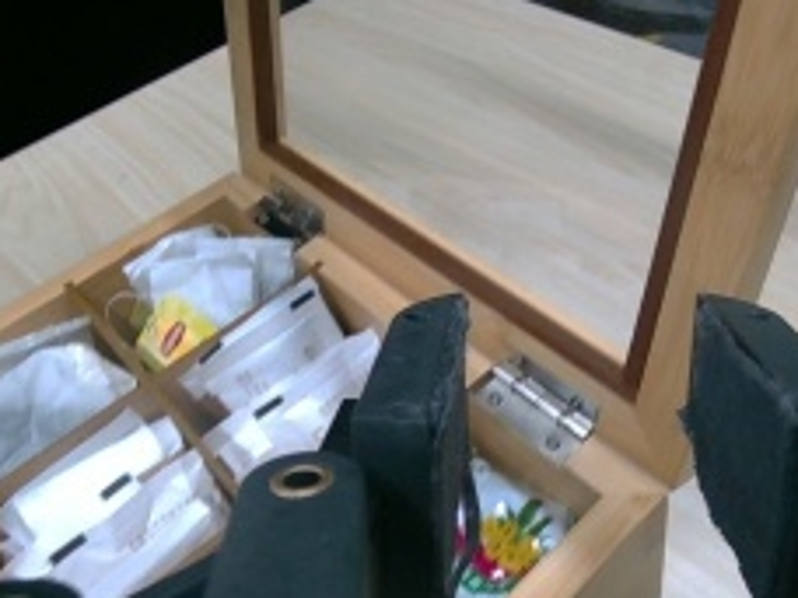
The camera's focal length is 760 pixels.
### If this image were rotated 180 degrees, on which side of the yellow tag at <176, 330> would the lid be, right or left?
Left.

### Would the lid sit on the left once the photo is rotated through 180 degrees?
Yes.

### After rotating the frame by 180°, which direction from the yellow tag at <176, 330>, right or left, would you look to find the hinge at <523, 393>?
Left.

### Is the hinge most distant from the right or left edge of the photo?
Left.

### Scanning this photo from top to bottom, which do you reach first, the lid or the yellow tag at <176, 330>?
The lid.

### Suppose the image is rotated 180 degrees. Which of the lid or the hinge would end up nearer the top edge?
The hinge.

